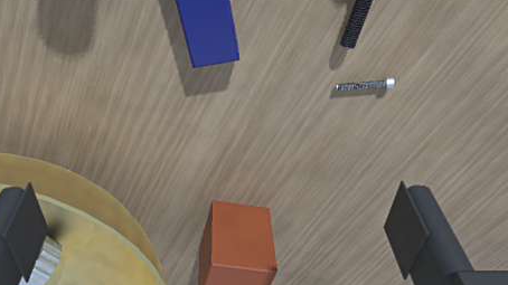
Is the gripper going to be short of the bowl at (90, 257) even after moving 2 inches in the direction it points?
Yes

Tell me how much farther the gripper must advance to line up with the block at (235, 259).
About 2.3 inches

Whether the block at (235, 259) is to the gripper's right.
Yes

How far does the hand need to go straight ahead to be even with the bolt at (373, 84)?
About 4.1 inches

